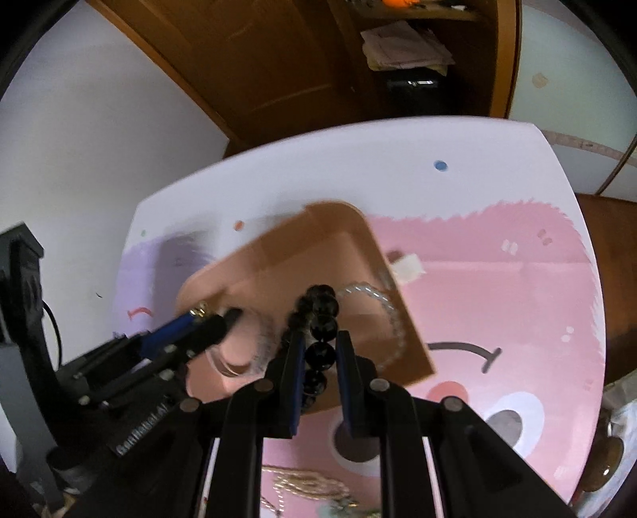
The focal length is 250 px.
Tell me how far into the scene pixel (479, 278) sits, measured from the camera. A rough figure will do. about 0.16 m
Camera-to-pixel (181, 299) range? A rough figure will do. about 0.19 m
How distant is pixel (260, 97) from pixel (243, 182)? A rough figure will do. about 1.17 m
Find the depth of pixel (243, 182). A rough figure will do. about 0.27 m
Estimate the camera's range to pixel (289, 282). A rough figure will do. about 0.21 m
